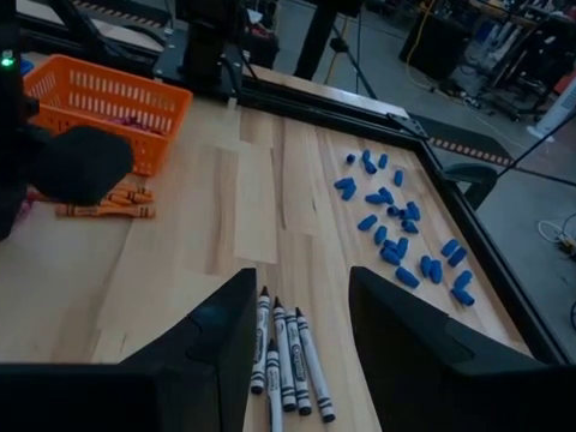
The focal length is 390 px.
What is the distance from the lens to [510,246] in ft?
7.237

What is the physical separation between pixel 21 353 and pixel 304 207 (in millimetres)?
296

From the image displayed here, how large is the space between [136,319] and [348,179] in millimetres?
319

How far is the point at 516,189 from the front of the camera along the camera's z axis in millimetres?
2845

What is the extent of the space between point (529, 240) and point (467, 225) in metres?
2.176

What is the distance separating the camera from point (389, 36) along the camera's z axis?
5.238 m

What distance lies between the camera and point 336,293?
14.07 inches

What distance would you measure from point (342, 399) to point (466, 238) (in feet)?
0.990

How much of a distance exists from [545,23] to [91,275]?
4.723 meters

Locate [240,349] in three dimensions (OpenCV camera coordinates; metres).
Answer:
(-0.010, 0.027, 0.077)

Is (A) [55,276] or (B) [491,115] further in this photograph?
(B) [491,115]

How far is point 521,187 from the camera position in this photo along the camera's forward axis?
113.95 inches

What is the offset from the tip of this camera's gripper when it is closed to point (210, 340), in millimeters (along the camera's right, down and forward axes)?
(-17, 2, -44)

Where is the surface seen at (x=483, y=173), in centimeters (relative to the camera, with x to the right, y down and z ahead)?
(28.0, -6.1, 58.2)

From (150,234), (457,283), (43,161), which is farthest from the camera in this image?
(457,283)

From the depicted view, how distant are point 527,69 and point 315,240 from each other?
474.0 cm

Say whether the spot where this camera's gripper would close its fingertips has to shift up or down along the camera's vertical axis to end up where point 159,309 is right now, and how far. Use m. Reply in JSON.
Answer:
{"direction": "down", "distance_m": 0.050}

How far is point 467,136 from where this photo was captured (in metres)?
3.339

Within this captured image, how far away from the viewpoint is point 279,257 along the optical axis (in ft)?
1.206

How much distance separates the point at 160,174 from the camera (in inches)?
15.70

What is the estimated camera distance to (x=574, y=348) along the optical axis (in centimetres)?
171.4

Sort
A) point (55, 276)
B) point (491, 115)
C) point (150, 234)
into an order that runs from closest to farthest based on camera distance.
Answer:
point (55, 276) < point (150, 234) < point (491, 115)

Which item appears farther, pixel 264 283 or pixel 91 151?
pixel 264 283

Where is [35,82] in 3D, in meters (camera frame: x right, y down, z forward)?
(-0.248, -0.131, 0.365)

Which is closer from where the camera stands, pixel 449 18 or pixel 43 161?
pixel 43 161

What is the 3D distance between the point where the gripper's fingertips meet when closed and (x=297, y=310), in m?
0.218

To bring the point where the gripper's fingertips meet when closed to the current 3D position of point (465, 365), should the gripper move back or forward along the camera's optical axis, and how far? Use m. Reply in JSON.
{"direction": "back", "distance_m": 0.050}
